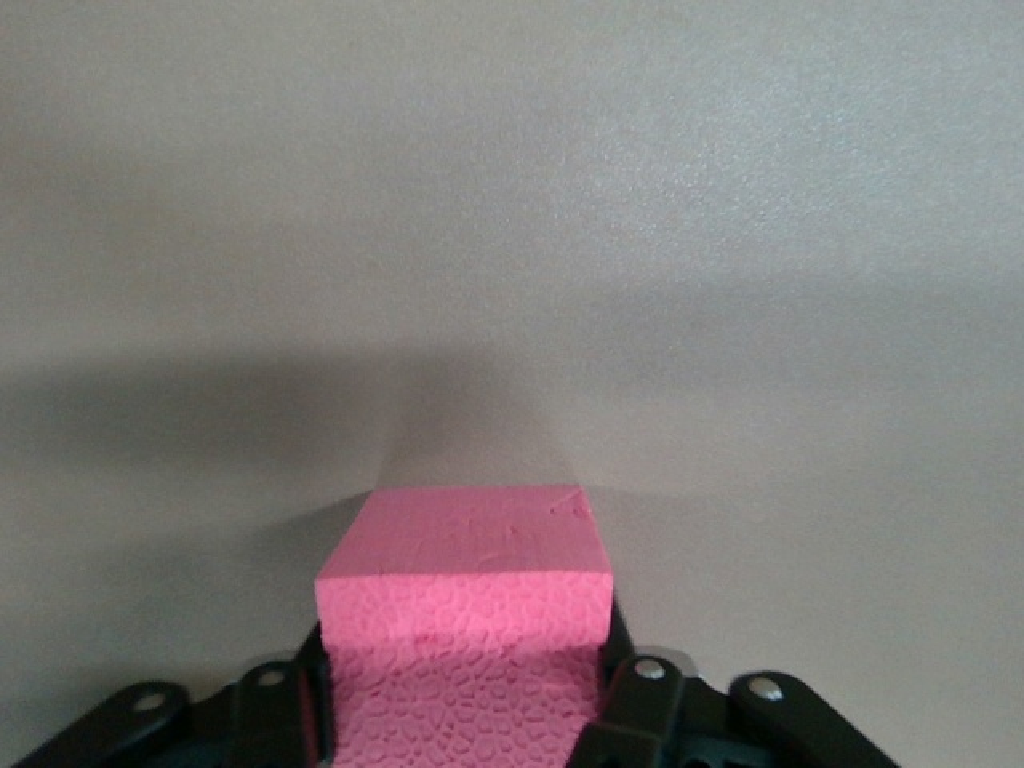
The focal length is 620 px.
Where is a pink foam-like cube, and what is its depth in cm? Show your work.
Location: (464, 599)
Opposite edges: (322, 627), (607, 627)
Size in pixels = 607 - 322 = 285 px
True size ≈ 5.6 cm
Depth = focal length × true size / size in pixels = 620 × 5.6 / 285 = 12.2 cm
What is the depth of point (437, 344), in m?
0.17
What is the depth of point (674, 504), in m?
0.18
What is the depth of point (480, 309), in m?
0.17
